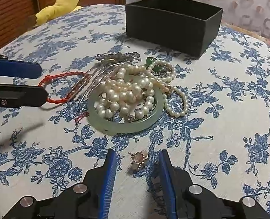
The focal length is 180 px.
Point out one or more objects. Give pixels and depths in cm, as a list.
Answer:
- small pink earring (138,160): 12.0 cm
- black box (173,23): 21.9 cm

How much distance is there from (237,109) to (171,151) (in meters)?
0.09

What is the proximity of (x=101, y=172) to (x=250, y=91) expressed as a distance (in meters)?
0.19

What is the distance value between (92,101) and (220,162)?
0.13 metres

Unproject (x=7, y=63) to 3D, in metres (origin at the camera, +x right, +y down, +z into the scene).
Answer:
(-0.135, -0.049, 0.149)

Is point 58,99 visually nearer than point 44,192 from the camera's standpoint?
No

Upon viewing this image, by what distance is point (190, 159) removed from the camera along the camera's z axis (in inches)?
5.10

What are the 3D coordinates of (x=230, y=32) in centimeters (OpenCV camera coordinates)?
(20.6, -16.9, 32.3)

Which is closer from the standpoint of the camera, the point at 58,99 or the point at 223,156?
the point at 223,156

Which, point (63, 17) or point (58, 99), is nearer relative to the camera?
point (58, 99)

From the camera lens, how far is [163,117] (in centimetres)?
16.0

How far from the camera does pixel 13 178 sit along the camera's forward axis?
11.5 centimetres

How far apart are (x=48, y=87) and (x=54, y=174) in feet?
0.37

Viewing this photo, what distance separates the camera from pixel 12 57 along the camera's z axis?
0.26 meters

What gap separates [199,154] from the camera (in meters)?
0.13

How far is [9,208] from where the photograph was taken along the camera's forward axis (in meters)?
0.10

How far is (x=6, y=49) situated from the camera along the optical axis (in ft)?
0.97

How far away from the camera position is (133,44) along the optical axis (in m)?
0.26
